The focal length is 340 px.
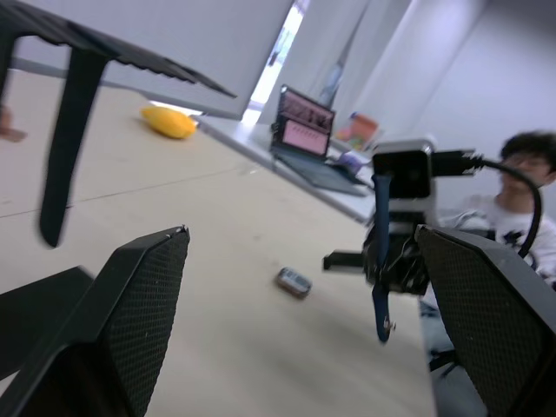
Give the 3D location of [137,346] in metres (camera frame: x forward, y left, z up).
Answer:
(0.067, 0.028, -0.028)

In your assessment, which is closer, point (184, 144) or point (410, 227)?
point (410, 227)

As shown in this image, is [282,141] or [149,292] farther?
[282,141]

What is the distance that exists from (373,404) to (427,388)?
3.43 inches

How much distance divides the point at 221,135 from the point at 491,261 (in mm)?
776

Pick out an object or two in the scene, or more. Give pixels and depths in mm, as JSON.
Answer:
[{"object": "watch", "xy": [294, 281], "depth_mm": 365}]

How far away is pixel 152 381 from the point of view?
73mm

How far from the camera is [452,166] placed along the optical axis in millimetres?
246

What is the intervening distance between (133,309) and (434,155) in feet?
0.79

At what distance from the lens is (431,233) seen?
9.6 cm

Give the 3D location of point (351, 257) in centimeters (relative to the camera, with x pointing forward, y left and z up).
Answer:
(25.8, -5.7, -3.8)

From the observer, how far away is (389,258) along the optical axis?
0.22 meters

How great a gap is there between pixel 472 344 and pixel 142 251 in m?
0.08

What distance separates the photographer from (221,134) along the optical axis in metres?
0.81

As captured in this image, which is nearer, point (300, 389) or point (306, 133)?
point (300, 389)

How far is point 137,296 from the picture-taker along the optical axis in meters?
0.07

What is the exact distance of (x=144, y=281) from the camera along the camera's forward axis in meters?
0.07

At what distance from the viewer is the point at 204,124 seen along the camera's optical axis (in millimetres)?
796
